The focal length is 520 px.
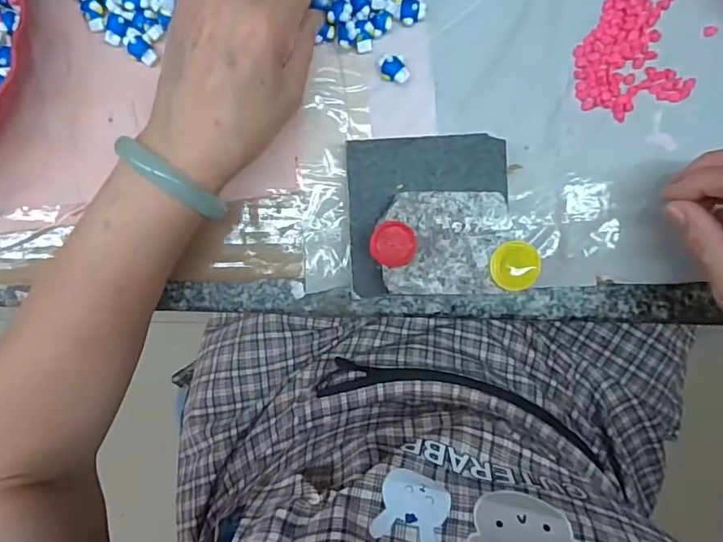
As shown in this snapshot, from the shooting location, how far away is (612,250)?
1.146 feet

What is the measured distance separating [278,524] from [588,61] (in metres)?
0.326

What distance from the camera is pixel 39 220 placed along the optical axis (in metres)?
0.334

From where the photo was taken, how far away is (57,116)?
0.331m

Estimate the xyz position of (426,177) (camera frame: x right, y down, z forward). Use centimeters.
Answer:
(4.0, -5.8, 32.4)

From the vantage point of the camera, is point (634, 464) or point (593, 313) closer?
point (593, 313)

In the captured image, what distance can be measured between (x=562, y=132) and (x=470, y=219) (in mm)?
95

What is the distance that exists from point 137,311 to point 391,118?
0.197 meters

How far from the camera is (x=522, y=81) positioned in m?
0.342

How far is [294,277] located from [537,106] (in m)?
0.193

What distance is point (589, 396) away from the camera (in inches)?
17.81

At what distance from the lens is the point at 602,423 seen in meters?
0.444

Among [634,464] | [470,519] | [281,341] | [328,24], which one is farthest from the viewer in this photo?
[634,464]

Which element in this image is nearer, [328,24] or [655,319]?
[328,24]

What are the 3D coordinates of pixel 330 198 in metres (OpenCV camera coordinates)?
(-0.021, -0.047, 0.339)

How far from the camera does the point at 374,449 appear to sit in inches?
11.33

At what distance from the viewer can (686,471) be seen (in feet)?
1.654

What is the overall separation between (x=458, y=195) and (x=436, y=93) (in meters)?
0.078

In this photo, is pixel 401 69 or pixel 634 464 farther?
pixel 634 464

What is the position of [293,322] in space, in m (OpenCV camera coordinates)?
(-0.058, 0.043, 0.433)

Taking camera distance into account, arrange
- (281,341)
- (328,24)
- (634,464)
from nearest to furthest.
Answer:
(328,24) → (281,341) → (634,464)

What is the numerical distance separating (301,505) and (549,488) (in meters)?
0.126

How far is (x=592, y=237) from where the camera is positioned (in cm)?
34.9
